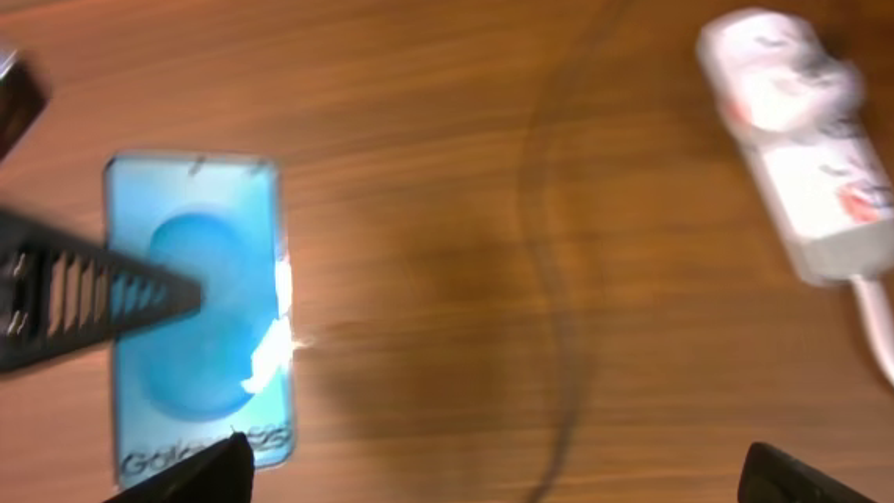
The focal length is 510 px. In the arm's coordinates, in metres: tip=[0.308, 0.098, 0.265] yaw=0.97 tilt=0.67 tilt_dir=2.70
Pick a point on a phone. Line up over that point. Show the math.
Phone: at (204, 367)
Spot straight below the gripper: (545, 417)
Gap right in the image: about -0.139 m
Gap up in the image: about 0.024 m
Image right, in the arm's axes = (cos(yaw), sin(yaw)) = (cos(0.97), sin(0.97)) = (0.565, 0.825)
Image up, in the arm's axes = (-sin(yaw), cos(yaw)) = (-0.825, 0.565)
Move = gap right * image right + gap up * image up = -0.139 * (0.565, 0.825) + 0.024 * (-0.825, 0.565) = (-0.098, -0.101) m
Goal = tip + move = (0.308, 0.098) + (-0.098, -0.101) = (0.210, -0.003) m
Distance to move = sqrt((-0.098)^2 + (-0.101)^2) = 0.141 m
Lined up already (within 0.02 m)? 0.141 >= 0.02, so no
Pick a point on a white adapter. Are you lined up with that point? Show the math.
White adapter: at (788, 91)
Spot straight below the gripper: (545, 417)
Gap right in the image: about 0.164 m
Gap up in the image: about 0.208 m
Image right, in the arm's axes = (cos(yaw), sin(yaw)) = (cos(0.97), sin(0.97)) = (0.565, 0.825)
Image up, in the arm's axes = (-sin(yaw), cos(yaw)) = (-0.825, 0.565)
Move = gap right * image right + gap up * image up = 0.164 * (0.565, 0.825) + 0.208 * (-0.825, 0.565) = (-0.079, 0.253) m
Goal = tip + move = (0.308, 0.098) + (-0.079, 0.253) = (0.229, 0.351) m
Distance to move = sqrt((-0.079)^2 + 0.253^2) = 0.265 m
Lined up (within 0.02 m)? 0.265 >= 0.02, so no
